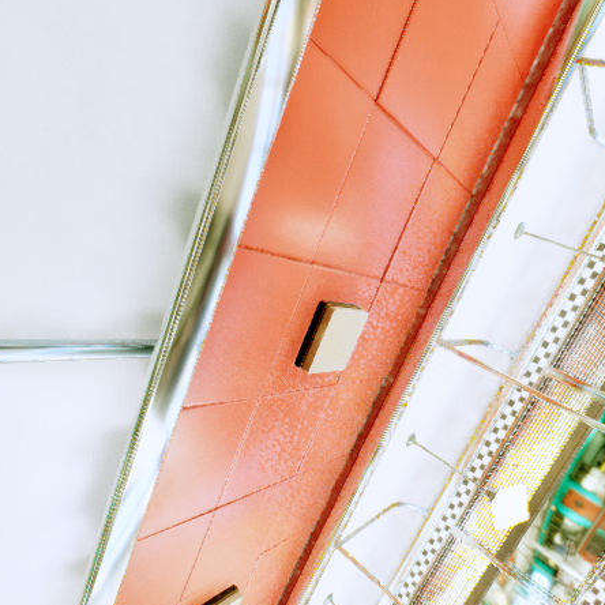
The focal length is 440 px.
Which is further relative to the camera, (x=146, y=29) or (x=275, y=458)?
(x=275, y=458)

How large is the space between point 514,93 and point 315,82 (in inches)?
68.4

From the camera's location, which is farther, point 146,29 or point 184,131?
point 184,131

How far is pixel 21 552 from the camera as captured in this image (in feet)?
4.07

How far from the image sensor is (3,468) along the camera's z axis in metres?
1.10

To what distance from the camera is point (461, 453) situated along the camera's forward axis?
4.45m

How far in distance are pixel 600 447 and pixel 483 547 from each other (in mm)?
1579

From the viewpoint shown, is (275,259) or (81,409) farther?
(275,259)

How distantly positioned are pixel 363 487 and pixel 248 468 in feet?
4.24

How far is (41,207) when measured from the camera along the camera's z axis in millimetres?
940

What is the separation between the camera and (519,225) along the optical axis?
344 cm

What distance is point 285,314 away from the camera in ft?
6.18

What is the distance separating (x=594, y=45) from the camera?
296 cm

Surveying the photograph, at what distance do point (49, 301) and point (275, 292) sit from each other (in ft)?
2.94

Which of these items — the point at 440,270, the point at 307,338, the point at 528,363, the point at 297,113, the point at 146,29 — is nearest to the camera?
the point at 146,29

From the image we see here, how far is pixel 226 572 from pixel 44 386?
81.2 inches

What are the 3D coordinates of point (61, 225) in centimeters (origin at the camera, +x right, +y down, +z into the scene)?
(-52, -16, 98)

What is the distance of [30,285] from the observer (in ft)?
3.22

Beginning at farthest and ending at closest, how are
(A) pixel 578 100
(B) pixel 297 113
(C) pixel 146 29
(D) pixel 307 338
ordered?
(A) pixel 578 100
(D) pixel 307 338
(B) pixel 297 113
(C) pixel 146 29

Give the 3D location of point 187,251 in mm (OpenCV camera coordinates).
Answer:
(-299, -128, 1161)

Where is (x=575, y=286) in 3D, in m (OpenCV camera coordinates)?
(2.58, -0.13, 4.08)

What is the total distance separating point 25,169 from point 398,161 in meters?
1.58

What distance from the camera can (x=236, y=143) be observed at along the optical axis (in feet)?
3.65
